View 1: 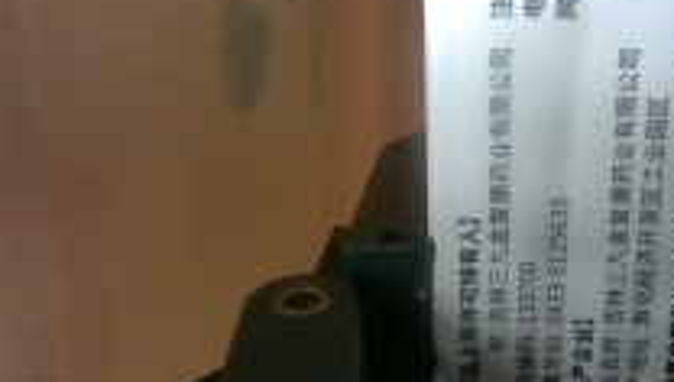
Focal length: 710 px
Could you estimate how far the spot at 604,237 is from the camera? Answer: 0.069m
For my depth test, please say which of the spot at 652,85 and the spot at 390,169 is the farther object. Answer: the spot at 390,169
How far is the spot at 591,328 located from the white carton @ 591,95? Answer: 0.026m
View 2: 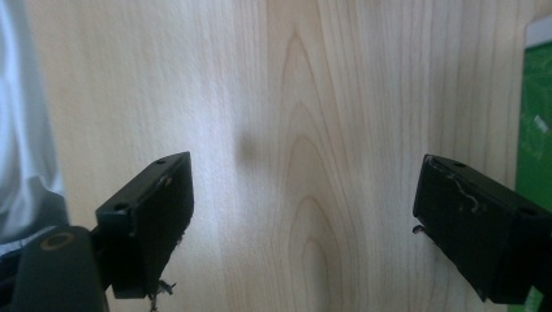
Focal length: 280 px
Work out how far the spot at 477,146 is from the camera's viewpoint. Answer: 0.131m
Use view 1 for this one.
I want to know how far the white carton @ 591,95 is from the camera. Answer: 0.065m
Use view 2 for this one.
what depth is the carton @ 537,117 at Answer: 0.118m
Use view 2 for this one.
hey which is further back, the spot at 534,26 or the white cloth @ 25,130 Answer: the white cloth @ 25,130
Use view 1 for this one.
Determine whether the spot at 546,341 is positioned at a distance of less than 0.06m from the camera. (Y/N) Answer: N
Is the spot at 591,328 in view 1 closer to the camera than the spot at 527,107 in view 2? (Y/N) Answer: Y
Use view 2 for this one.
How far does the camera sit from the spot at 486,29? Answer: 0.123m
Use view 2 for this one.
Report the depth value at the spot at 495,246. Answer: 0.064m
